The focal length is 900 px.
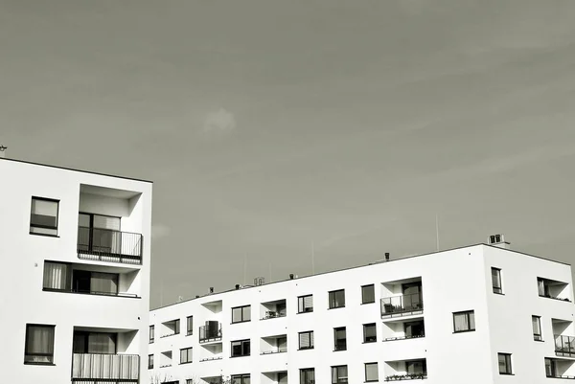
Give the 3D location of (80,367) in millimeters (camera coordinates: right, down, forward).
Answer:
(-9032, 7670, 39156)

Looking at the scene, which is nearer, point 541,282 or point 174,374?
point 541,282

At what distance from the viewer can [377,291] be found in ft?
201

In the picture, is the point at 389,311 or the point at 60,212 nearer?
the point at 60,212

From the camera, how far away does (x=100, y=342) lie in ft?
136

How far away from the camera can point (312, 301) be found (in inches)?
2608

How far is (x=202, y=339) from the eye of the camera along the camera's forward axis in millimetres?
75250

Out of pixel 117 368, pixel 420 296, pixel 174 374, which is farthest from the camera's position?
pixel 174 374

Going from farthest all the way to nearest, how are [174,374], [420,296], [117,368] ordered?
[174,374] → [420,296] → [117,368]

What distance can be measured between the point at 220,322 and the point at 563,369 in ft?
93.6

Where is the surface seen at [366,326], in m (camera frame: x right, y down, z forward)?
(5.46, 9.27, 61.84)

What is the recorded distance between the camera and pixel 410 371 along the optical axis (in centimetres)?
5975

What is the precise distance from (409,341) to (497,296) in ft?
21.7

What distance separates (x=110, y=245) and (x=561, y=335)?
34.7 metres

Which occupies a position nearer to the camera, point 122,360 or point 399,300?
point 122,360

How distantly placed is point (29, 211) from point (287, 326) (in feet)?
105

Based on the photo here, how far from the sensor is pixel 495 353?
179 ft

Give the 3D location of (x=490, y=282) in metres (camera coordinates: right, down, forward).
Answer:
(12.65, 5.68, 55.88)

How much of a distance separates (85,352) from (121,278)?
3.93 meters

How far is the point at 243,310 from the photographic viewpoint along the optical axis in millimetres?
72500

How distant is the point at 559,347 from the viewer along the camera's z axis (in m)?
60.5

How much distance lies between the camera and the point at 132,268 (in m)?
42.0

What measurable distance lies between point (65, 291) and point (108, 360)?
11.9 feet
